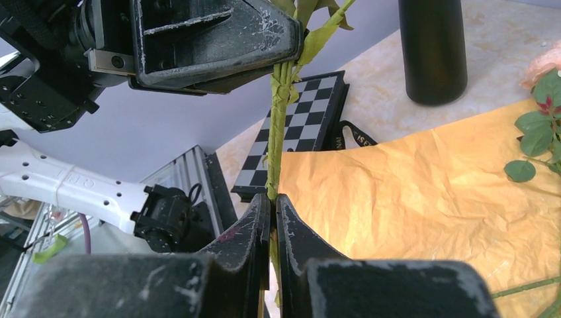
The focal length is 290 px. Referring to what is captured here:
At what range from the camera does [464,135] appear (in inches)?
17.07

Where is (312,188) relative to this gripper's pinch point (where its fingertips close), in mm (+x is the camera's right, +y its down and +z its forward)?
(54, 22, 298)

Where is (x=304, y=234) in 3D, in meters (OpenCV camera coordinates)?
(0.008, 0.023, 0.091)

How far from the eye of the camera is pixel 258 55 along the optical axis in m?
0.115

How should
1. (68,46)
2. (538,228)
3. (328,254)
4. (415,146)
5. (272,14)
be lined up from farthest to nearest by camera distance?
(415,146)
(538,228)
(68,46)
(272,14)
(328,254)

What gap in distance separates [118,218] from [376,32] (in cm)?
70.5

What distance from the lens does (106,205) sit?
0.404 m

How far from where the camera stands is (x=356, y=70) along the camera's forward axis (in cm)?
66.0

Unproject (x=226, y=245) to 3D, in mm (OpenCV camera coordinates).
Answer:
(-15, 24, 82)

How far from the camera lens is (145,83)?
0.143 metres

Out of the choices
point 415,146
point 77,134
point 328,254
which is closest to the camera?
point 328,254

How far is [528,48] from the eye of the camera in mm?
487

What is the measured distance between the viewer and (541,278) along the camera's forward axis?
29.4 cm

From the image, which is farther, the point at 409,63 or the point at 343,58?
the point at 343,58

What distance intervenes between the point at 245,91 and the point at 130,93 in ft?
0.846

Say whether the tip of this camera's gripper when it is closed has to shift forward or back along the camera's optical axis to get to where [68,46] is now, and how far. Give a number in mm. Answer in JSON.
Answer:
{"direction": "forward", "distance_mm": 58}

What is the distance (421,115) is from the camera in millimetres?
498

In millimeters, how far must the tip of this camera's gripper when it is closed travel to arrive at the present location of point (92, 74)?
183

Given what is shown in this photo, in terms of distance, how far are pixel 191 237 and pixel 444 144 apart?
1.408ft

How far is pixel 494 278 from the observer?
311 millimetres

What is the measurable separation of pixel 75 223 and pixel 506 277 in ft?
3.024

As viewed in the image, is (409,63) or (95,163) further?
(95,163)

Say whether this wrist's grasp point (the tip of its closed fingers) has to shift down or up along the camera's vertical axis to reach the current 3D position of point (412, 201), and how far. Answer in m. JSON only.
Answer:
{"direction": "down", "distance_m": 0.036}

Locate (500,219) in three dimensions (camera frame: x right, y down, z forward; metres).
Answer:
(0.266, 0.071, 0.342)

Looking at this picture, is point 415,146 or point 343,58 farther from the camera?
point 343,58

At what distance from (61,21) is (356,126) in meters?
0.465

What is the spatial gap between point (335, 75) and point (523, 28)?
34.8cm
